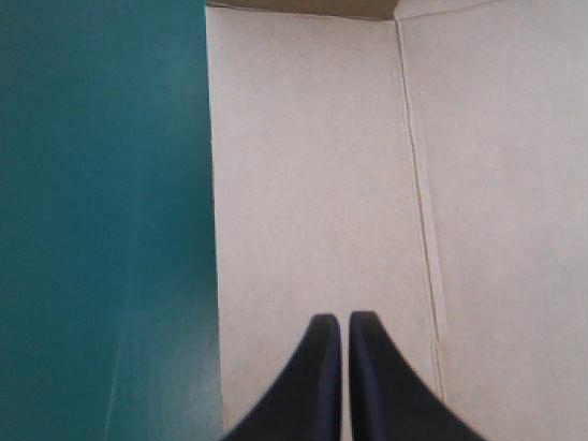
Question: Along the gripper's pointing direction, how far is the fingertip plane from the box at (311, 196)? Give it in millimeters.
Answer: 161

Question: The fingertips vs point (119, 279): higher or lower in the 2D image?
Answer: lower

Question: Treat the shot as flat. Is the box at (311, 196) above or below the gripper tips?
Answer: above

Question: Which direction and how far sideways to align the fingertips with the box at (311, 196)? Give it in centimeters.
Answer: 1.4 to the left

